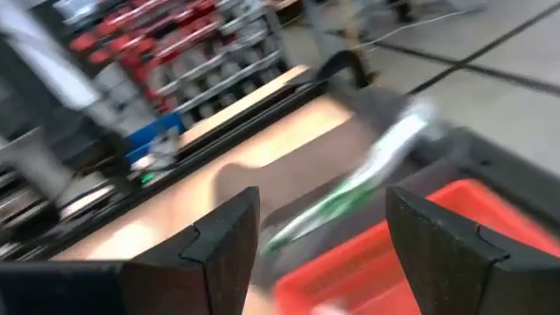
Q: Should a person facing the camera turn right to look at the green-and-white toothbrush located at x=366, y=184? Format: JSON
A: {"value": "no"}
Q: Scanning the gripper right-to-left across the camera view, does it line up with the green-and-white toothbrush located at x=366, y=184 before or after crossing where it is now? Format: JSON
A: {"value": "before"}
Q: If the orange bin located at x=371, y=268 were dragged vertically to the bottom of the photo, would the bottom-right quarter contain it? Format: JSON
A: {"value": "yes"}
